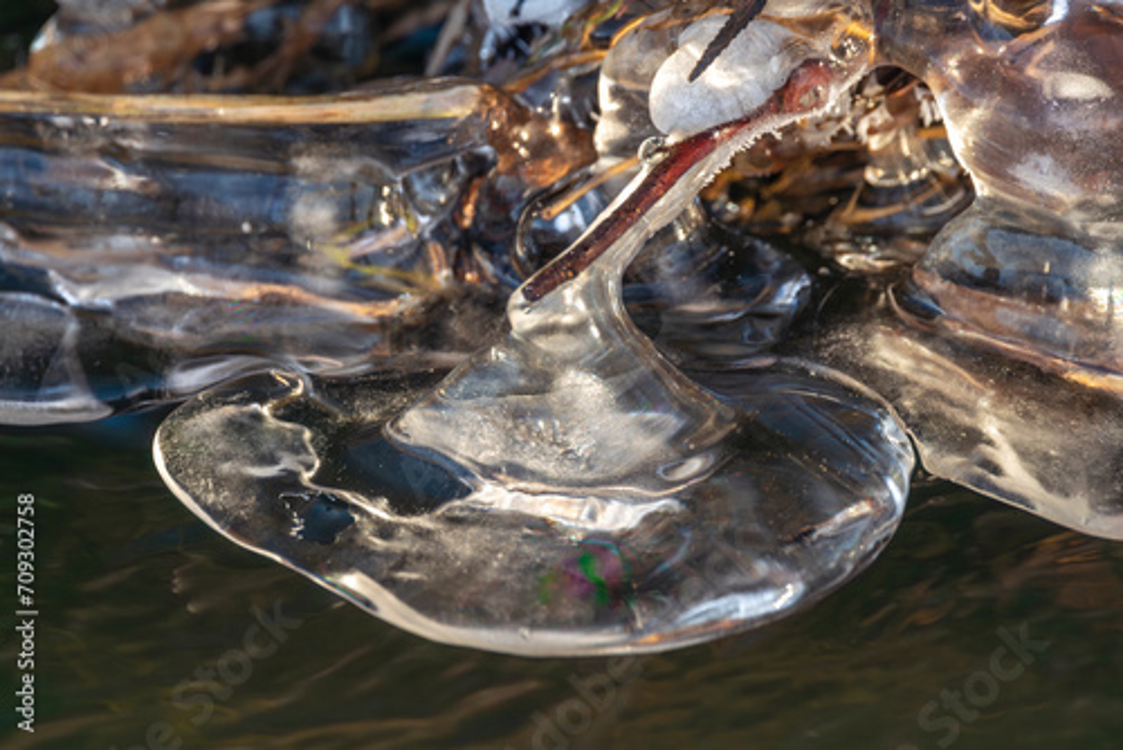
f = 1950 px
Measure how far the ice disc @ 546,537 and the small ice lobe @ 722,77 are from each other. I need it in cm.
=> 7.1 centimeters
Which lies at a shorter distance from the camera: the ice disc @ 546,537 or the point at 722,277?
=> The ice disc @ 546,537
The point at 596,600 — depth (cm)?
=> 24.7 centimeters
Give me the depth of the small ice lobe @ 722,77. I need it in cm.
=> 27.8 centimeters
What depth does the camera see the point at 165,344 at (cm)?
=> 31.6 centimeters
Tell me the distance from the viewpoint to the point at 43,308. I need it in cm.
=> 32.6 centimeters
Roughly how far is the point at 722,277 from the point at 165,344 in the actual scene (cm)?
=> 9.1 centimeters
